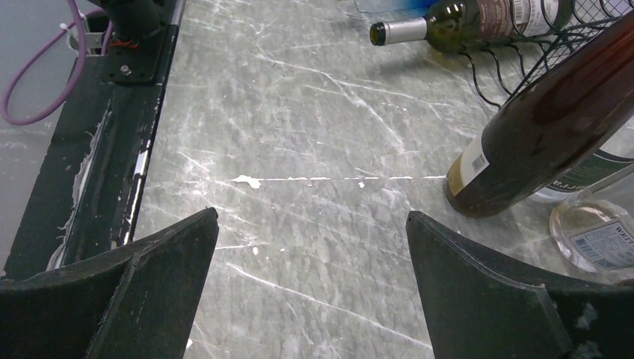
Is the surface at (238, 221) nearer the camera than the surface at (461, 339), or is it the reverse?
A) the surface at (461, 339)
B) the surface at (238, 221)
A)
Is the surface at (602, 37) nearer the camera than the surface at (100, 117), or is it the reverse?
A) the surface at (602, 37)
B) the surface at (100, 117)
A)
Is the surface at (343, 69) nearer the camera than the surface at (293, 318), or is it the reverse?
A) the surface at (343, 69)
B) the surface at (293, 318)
B)
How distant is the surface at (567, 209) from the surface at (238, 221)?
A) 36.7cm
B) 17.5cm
A)
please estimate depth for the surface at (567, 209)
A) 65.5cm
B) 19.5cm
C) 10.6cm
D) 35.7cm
D)
